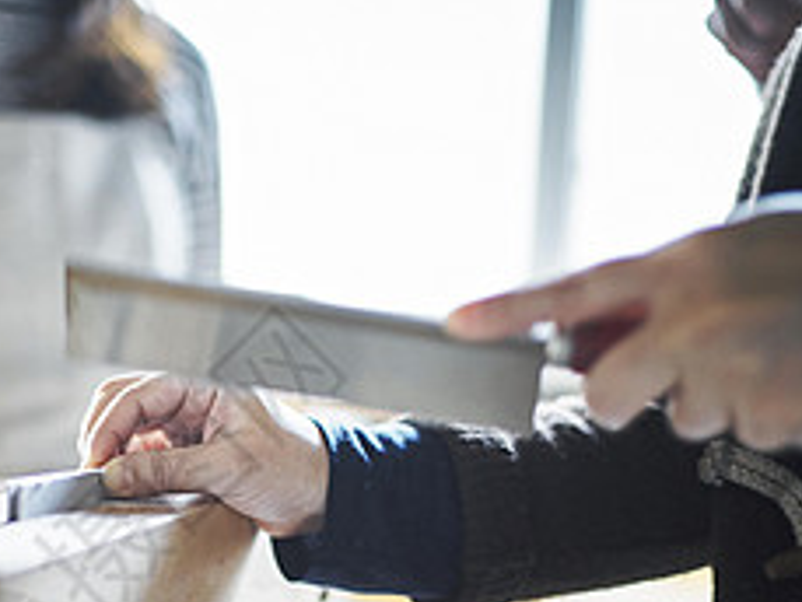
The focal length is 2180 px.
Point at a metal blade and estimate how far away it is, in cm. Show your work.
Position in the image: (299, 348)
Opposite edges: (68, 306), (537, 390)
Size in the image = sqrt((537 - 68)^2 + (390 - 306)^2) = 476 px
Actual size ≈ 18.3 cm
Distance from the camera = focal length * actual size / size in the image = 2180 * 18.3 / 476 = 83.8 cm
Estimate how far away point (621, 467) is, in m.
1.051
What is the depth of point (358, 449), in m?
1.010
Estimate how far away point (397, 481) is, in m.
1.016
